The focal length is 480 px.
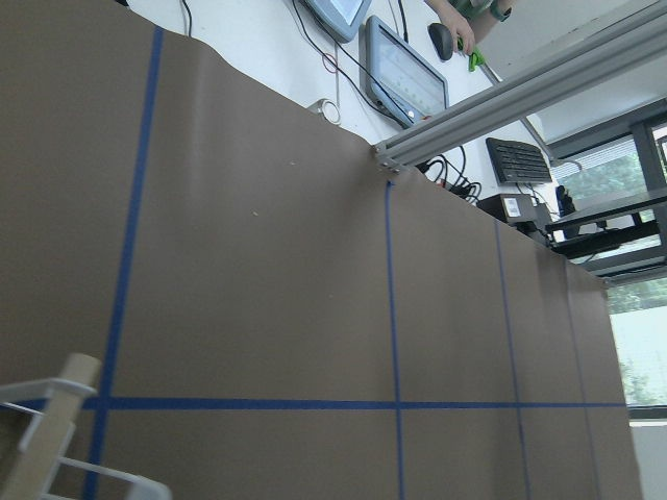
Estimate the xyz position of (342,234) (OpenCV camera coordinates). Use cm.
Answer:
(1.2, -2.4, 67.0)

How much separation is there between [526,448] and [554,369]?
0.863 ft

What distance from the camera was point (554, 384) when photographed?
3.589ft

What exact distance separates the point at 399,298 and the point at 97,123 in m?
0.47

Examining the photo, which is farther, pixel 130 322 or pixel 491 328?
pixel 491 328

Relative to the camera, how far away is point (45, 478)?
0.677 ft

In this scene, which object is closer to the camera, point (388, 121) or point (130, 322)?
point (130, 322)

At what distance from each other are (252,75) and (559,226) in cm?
85.1

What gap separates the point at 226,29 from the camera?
29.78 inches

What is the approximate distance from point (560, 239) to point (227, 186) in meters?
1.27

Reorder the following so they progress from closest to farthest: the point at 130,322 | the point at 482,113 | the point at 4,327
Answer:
the point at 4,327 → the point at 130,322 → the point at 482,113

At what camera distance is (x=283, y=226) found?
1.941 ft

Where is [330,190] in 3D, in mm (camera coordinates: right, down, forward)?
(-4, -86, 674)

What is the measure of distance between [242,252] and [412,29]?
968 millimetres

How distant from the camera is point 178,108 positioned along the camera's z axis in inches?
20.49

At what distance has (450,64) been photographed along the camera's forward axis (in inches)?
54.26

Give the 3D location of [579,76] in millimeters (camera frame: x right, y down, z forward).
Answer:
(302, -215, 591)

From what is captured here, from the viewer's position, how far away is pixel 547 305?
1181 mm

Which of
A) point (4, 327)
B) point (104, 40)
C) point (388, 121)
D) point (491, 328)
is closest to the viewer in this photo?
point (4, 327)

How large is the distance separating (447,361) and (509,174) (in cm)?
83.0

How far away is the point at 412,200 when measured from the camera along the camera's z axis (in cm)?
82.8

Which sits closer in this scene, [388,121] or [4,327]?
[4,327]

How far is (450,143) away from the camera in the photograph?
0.72 metres
